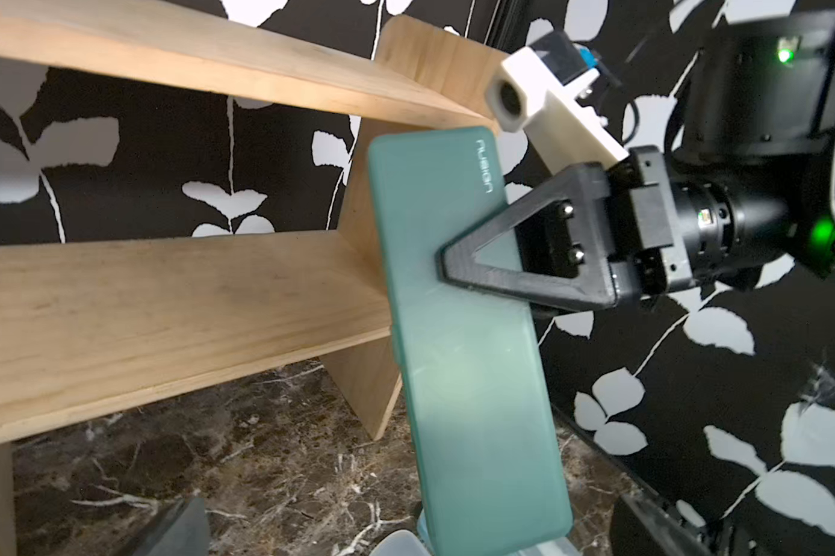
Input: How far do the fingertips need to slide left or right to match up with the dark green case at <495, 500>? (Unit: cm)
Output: right by 3.7 cm
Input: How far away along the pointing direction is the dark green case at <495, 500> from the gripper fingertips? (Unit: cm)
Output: roughly 6.2 cm
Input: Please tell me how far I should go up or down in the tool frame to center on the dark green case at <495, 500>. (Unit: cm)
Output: down by 7.6 cm
